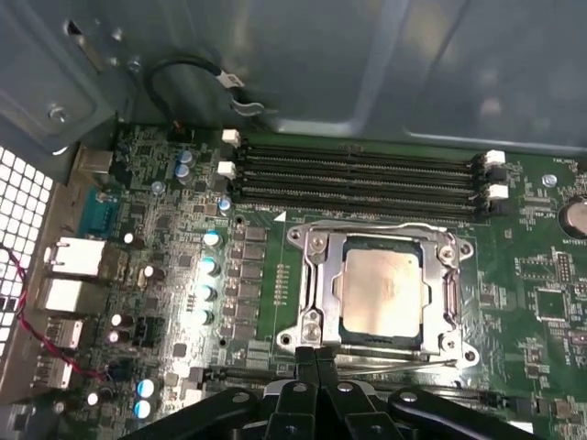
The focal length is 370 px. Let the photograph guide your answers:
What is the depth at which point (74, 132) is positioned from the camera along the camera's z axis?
16.4 cm

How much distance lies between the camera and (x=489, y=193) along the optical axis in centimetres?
19.4

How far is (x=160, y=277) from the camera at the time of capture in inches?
7.56

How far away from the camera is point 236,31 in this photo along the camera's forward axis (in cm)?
15.4

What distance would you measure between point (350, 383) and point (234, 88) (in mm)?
150

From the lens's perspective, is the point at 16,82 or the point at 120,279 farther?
the point at 120,279

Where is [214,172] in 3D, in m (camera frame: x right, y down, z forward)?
(-0.045, -0.030, 0.213)

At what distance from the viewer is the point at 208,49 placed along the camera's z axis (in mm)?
165

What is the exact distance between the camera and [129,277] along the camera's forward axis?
19.5 centimetres

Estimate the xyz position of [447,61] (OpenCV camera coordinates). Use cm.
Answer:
(6.8, -7.0, 15.7)

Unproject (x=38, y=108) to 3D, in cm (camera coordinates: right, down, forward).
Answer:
(-9.9, -4.5, 14.1)

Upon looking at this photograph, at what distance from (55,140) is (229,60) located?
86mm

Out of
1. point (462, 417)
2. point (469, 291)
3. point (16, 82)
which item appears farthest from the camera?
point (469, 291)

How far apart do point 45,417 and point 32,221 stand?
9.2 cm

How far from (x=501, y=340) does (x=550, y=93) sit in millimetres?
123

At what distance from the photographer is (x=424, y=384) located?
0.179 m

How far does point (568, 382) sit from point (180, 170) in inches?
9.08

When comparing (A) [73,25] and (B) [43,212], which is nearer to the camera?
(A) [73,25]

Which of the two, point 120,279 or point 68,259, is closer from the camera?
point 68,259

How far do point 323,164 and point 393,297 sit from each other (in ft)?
0.273

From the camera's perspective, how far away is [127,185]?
0.686 ft

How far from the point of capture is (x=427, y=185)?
0.210 m

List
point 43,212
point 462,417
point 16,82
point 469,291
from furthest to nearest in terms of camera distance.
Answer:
point 469,291
point 43,212
point 16,82
point 462,417
